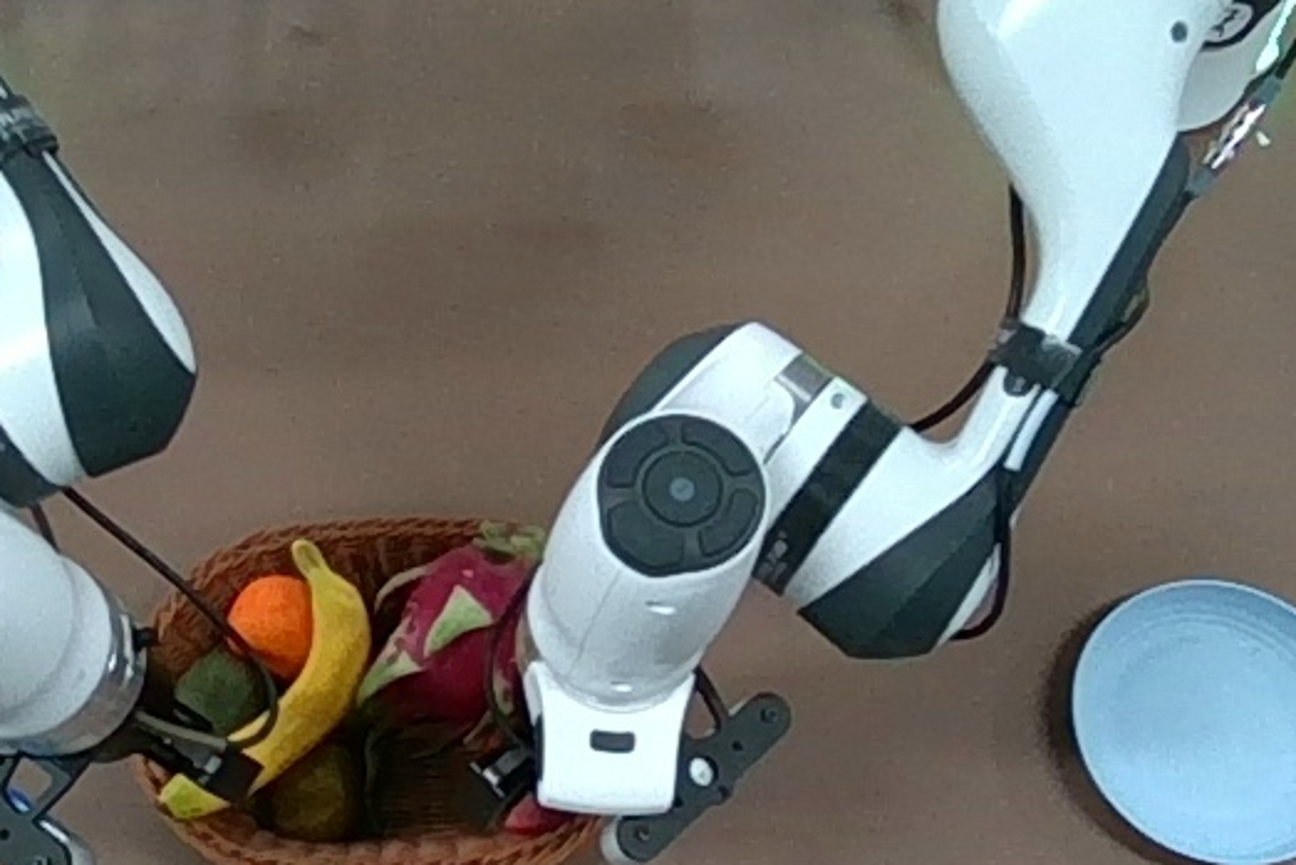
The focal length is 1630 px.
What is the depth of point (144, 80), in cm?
131.0
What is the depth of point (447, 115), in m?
1.29
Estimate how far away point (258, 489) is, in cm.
118.3
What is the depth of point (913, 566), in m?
0.70
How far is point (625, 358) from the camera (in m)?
1.22
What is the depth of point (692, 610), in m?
0.67
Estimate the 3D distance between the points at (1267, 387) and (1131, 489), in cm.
13.9
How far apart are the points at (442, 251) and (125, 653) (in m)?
0.60
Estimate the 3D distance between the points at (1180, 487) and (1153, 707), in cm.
17.3
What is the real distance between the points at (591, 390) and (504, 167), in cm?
19.9
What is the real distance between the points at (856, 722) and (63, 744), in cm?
58.0
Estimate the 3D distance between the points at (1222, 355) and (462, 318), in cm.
56.5
